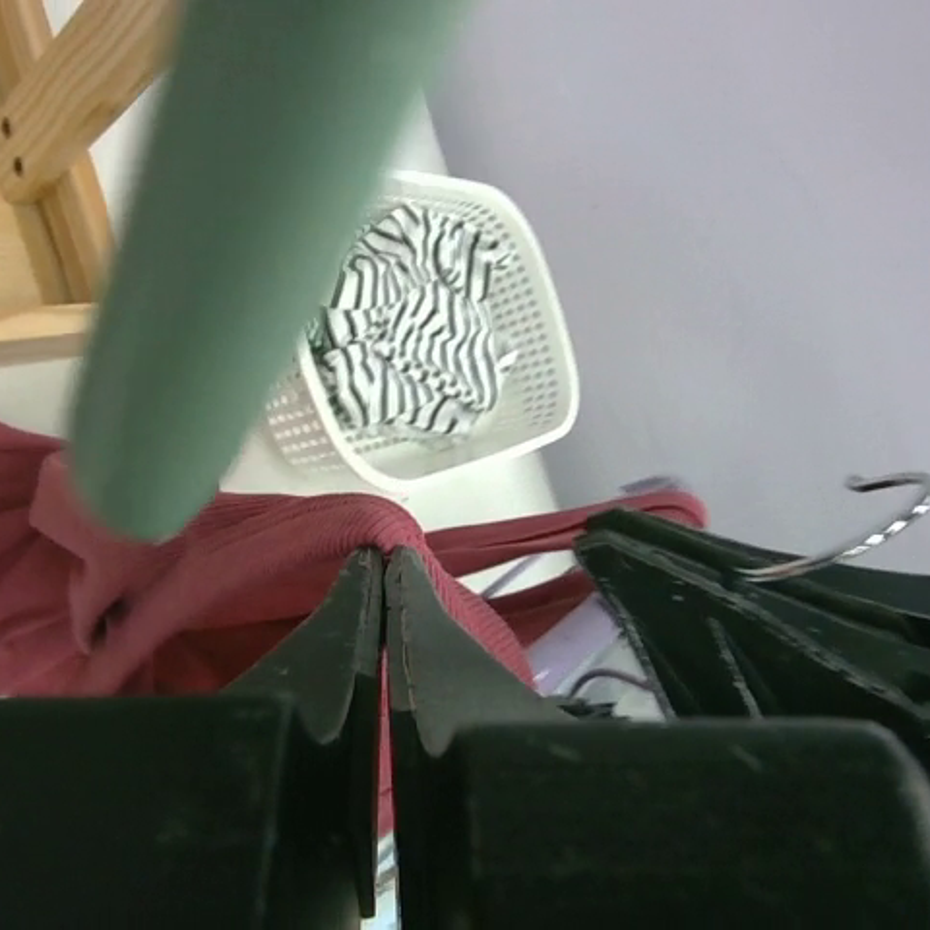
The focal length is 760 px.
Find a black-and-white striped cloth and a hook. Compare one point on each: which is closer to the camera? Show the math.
Black-and-white striped cloth: at (415, 363), depth ≈ 65.1 cm
Hook: at (799, 570), depth ≈ 18.9 cm
Comparison: 18.9 < 65.1
Answer: hook
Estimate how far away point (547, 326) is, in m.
0.74
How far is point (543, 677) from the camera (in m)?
0.20
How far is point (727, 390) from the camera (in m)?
0.73
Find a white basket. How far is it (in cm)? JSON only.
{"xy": [535, 411], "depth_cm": 73.0}
